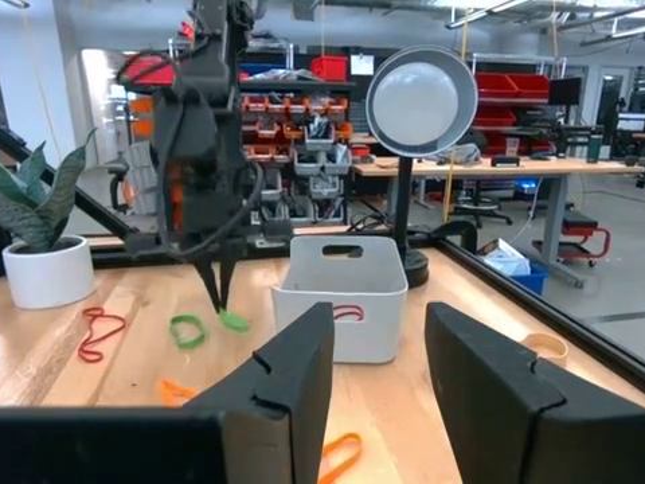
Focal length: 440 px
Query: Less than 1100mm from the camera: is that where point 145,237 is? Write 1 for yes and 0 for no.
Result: 1
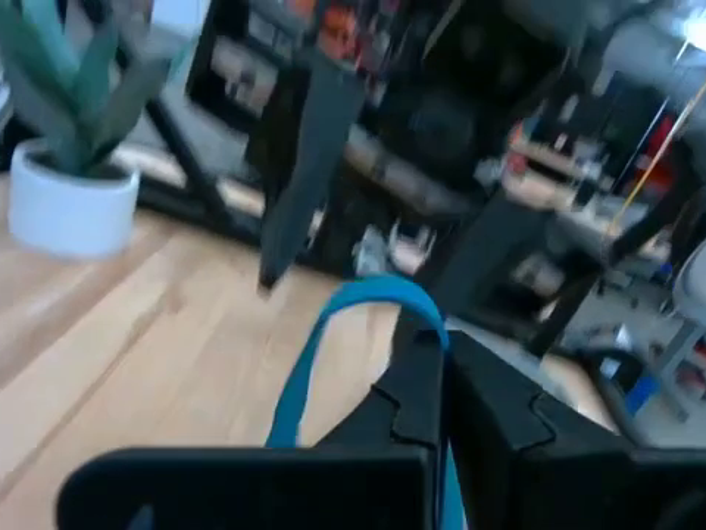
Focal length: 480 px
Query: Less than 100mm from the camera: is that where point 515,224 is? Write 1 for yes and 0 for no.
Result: 0
